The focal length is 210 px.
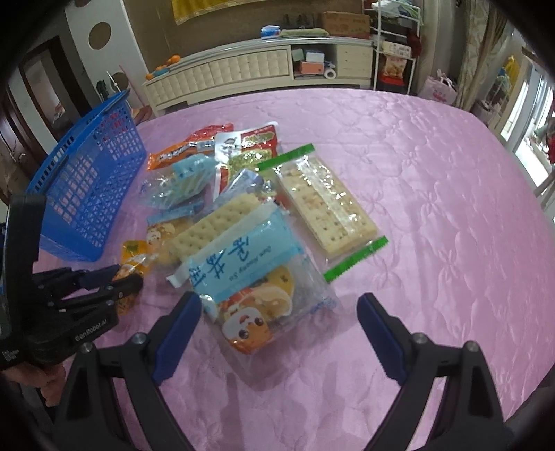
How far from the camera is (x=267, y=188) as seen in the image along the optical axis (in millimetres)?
201

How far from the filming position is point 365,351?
0.423 feet

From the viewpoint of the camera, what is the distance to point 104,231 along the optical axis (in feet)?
0.671

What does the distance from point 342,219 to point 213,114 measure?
1.006 feet

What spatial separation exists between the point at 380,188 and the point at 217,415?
0.255 metres

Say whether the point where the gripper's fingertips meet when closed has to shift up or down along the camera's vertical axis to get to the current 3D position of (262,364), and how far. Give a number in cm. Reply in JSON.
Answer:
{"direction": "down", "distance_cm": 5.5}

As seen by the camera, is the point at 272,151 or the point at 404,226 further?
the point at 272,151

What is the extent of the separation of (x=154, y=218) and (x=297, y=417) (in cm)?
21.2

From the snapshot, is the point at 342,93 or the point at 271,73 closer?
the point at 342,93

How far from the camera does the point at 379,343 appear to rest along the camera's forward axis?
0.252ft

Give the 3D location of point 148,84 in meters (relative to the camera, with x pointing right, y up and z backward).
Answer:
(-0.963, 1.138, -1.036)

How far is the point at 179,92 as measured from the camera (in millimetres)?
1167

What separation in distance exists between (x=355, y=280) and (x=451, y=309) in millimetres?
97

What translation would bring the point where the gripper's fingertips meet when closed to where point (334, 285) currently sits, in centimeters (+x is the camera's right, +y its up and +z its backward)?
(4.2, -0.1, -2.8)

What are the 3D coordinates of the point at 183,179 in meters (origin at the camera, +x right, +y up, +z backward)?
(-0.090, 0.055, -0.182)

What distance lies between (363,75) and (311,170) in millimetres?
1531

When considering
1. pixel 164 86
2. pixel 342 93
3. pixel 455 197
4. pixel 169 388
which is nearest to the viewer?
pixel 169 388

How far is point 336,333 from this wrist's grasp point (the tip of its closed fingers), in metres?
0.054

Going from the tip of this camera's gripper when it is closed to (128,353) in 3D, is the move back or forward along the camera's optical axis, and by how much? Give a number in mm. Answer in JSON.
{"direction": "back", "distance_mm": 76}

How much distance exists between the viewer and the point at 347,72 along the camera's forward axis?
1.103 meters

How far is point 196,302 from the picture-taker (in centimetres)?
9.8

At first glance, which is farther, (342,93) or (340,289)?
(342,93)

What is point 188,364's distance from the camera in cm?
13.6

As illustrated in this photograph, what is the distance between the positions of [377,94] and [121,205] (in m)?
0.489

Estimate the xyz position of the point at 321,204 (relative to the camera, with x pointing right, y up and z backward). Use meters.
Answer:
(0.040, 0.030, -0.190)

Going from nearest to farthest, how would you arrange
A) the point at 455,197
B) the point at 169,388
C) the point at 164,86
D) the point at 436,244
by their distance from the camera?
the point at 169,388 → the point at 436,244 → the point at 455,197 → the point at 164,86

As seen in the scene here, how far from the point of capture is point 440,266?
0.490 ft
